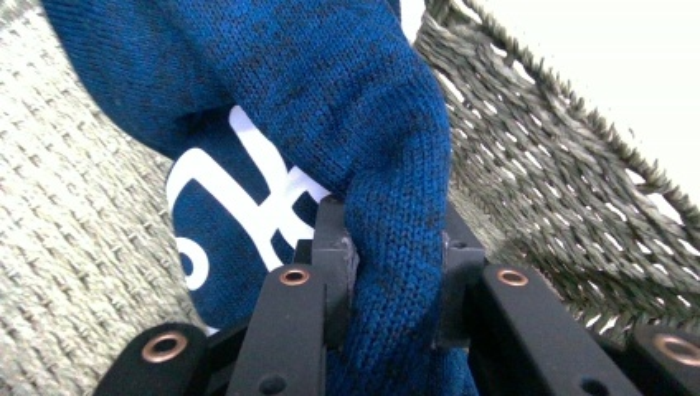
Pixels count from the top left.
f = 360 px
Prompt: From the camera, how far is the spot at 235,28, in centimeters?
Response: 8.7 cm

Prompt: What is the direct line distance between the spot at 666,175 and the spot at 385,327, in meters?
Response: 0.086 m

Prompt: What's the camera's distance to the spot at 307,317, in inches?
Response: 2.4 in

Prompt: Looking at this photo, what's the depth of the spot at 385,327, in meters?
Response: 0.074 m

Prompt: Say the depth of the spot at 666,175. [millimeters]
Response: 95 mm

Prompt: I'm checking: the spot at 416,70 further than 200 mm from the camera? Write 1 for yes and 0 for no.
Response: 0

